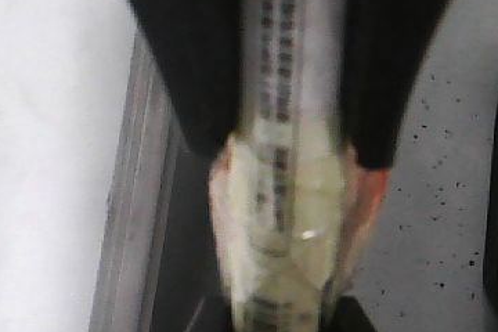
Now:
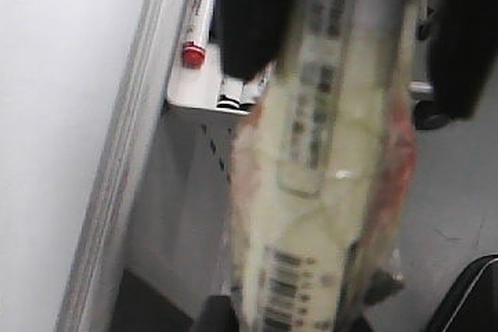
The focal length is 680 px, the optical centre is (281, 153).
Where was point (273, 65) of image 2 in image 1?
moved
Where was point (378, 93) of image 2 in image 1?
moved
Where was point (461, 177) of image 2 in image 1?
out of view
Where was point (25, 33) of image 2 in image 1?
out of view
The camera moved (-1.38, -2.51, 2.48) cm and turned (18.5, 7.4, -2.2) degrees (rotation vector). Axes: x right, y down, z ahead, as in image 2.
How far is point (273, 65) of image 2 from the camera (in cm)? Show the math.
In image 1: it moved, so can't triangulate
Depth by eye: about 8.7 cm
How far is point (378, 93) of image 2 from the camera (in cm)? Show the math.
In image 1: it moved, so can't triangulate
Depth by eye: about 8.2 cm
